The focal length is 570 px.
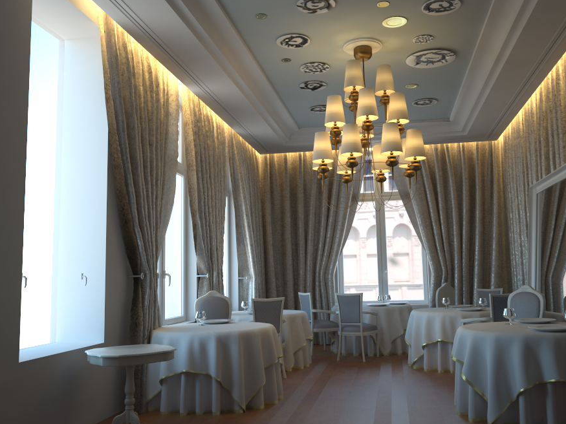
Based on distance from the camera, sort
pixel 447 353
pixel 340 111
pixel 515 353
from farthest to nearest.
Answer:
pixel 447 353, pixel 340 111, pixel 515 353

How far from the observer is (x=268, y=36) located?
700cm

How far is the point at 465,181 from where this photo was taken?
11591 mm

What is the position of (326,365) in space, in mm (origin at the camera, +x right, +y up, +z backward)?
(691, -2407, -9010)

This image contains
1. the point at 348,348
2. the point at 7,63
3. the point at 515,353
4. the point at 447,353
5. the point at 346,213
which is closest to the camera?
the point at 7,63

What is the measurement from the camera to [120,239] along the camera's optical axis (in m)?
6.38

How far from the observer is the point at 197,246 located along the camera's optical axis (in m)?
8.55

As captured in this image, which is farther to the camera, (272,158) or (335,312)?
(272,158)

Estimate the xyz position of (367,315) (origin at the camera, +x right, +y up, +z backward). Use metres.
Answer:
(1.49, -1.82, -10.07)

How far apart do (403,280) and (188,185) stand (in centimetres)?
1144

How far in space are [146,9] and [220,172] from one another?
163 inches

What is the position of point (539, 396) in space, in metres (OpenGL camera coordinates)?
(2.28, -1.64, -5.06)

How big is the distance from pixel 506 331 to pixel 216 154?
224 inches

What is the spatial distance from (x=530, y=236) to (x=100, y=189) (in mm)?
5954

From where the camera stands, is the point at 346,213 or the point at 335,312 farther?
the point at 346,213

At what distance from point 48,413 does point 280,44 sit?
4.85 metres

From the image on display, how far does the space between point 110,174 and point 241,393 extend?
271 centimetres

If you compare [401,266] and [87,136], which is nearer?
[87,136]

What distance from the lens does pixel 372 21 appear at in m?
6.61

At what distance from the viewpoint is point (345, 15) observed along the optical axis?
6.46 meters

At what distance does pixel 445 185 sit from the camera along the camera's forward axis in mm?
11814

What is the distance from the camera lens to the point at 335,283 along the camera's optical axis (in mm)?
12106

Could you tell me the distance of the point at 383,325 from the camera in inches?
394
